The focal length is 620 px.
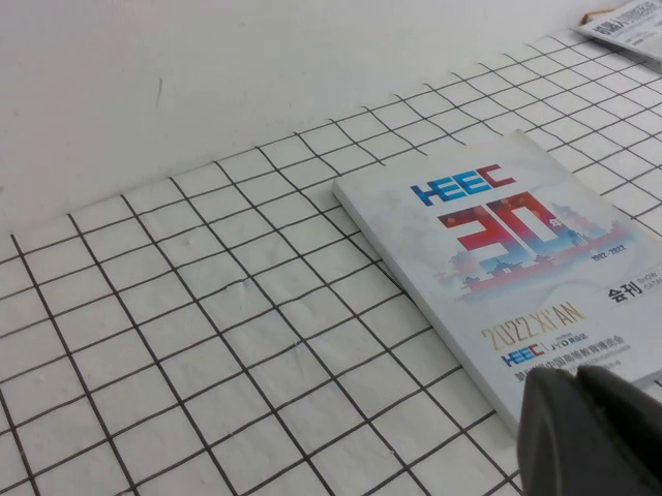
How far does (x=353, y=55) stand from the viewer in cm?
65.8

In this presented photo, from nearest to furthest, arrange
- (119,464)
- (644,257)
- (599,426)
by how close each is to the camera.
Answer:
(599,426) → (119,464) → (644,257)

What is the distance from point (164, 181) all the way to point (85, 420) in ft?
0.850

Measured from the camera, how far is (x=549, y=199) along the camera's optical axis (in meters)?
0.578

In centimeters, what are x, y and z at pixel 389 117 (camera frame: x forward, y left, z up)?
(70.1, -7.0, 15.6)

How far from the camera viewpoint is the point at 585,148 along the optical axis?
67.1 cm

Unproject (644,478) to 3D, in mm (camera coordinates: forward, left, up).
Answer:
(75, -38, -27)

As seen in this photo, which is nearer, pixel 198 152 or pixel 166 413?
pixel 166 413

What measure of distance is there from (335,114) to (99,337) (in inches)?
14.36

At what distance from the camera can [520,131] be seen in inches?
26.10

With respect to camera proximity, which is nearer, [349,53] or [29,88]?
[29,88]

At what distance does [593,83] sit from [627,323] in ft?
1.383

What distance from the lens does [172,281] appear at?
0.503 m

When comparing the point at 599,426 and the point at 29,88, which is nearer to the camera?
the point at 599,426

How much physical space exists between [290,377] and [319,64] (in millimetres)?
344

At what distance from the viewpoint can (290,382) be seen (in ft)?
1.432

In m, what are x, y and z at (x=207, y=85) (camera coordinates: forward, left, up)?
(0.570, 0.109, 0.156)

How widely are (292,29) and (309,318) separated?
28.5 centimetres

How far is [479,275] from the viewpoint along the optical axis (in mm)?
502

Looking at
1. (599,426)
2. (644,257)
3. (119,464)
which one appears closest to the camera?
(599,426)

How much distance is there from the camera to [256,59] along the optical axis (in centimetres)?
58.5

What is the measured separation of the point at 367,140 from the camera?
666 mm

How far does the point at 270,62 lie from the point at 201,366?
307 millimetres
